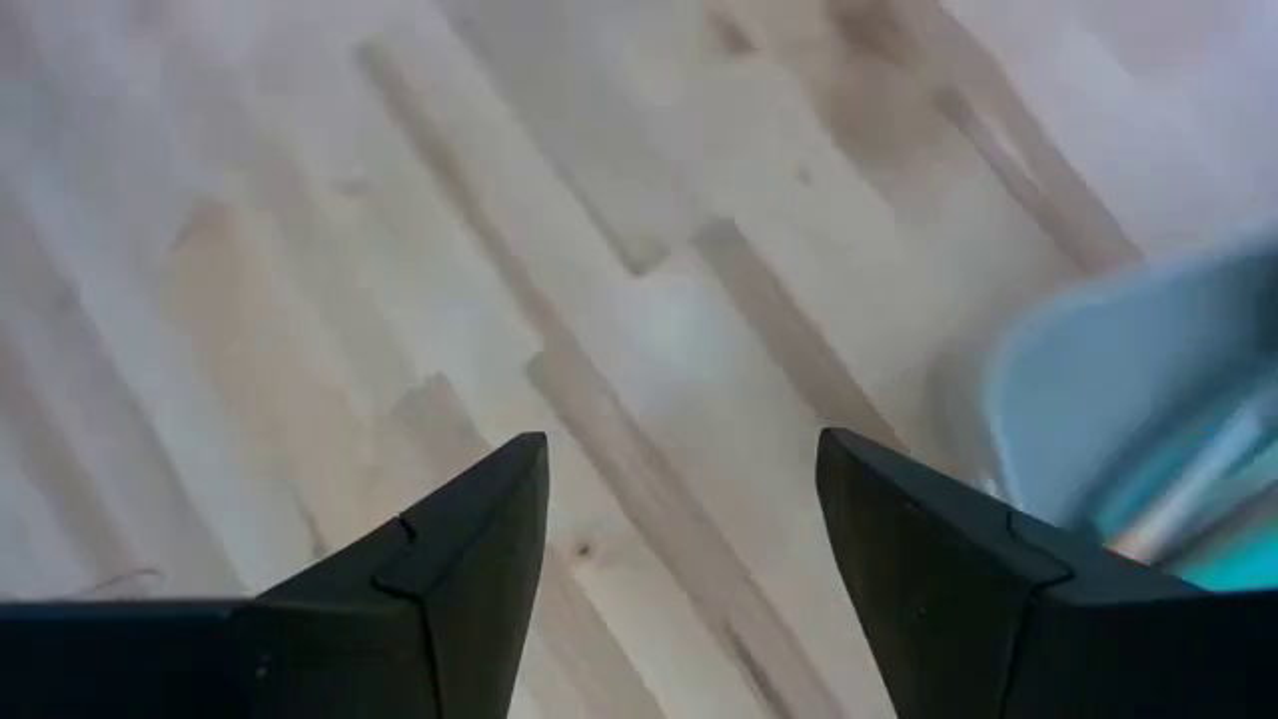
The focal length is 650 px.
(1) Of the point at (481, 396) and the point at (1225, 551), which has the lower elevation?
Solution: It's the point at (481, 396).
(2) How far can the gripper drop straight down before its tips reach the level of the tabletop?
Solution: The tips are 137 mm up.
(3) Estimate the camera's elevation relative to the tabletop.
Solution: The camera is at 246 mm.
